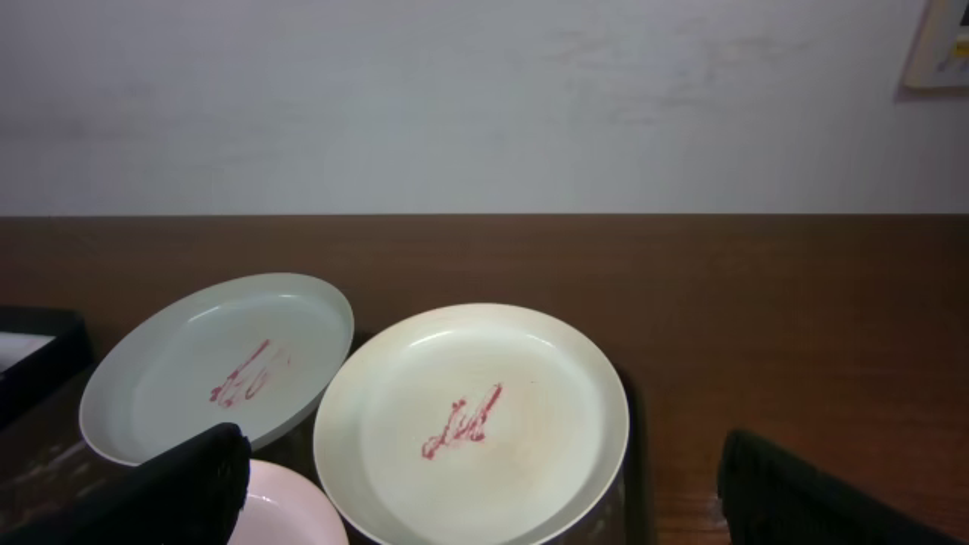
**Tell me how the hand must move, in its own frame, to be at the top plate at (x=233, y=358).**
Left by 19.4 centimetres, then down by 15.0 centimetres, then forward by 24.6 centimetres

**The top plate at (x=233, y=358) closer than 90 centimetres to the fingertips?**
Yes

